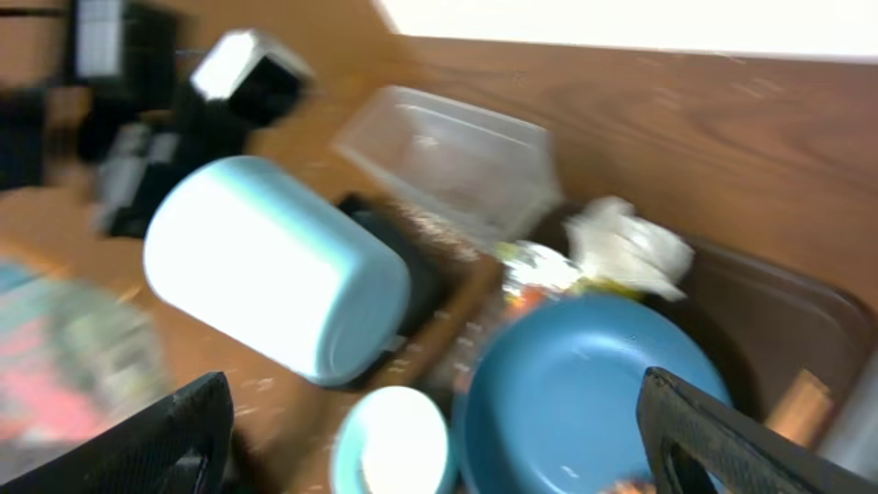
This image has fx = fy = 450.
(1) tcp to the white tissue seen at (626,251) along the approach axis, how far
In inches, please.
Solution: The forward offset of the white tissue seen at (626,251) from the gripper's fingertips along the approach axis is 12.0 inches.
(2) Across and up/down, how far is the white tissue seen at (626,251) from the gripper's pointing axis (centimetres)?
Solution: In the end effector's frame, pointing the fingers straight at the white tissue seen at (626,251) calls for a shift of 17.7 centimetres right and 10.7 centimetres down.
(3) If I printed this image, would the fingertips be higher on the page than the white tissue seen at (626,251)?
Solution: No.
